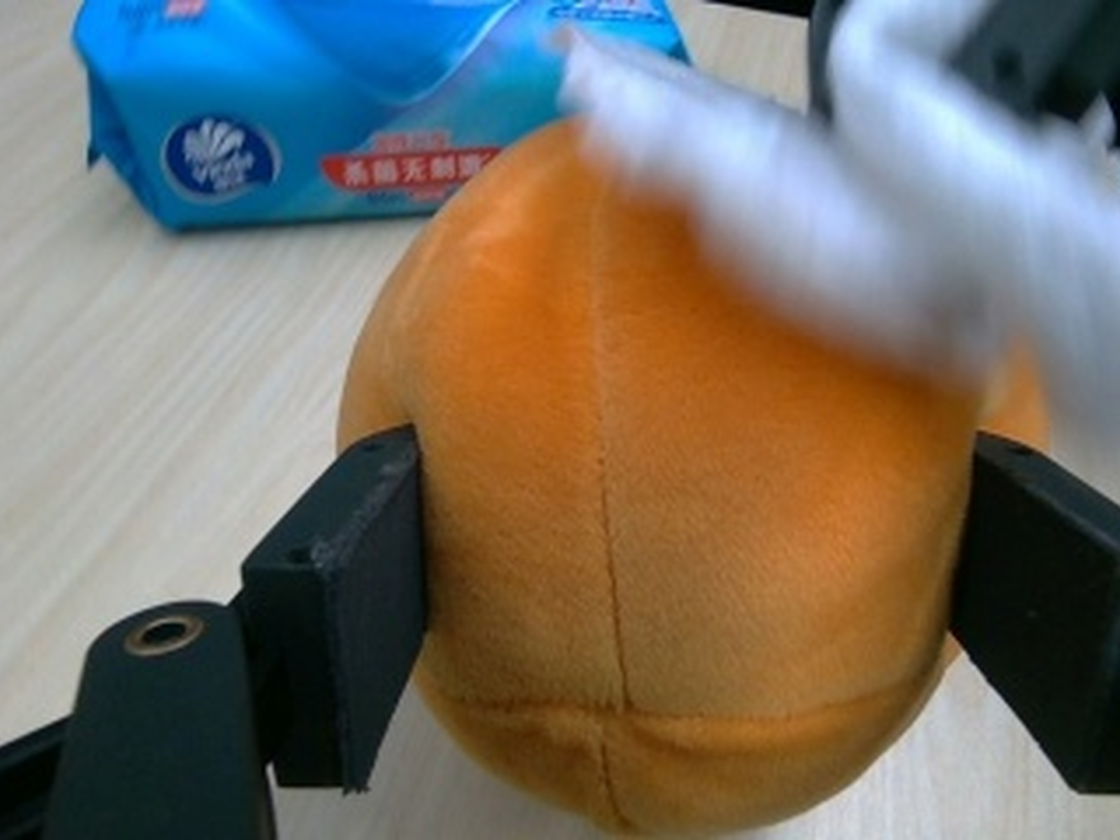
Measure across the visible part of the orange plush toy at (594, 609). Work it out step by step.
True size ≈ 5.7 cm
Endpoints: (506, 774), (758, 305)
Size in pixels = √((758 − 506)² + (774 − 305)²) = 532 px
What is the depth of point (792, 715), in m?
0.076
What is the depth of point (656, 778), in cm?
7.7
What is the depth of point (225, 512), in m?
0.204
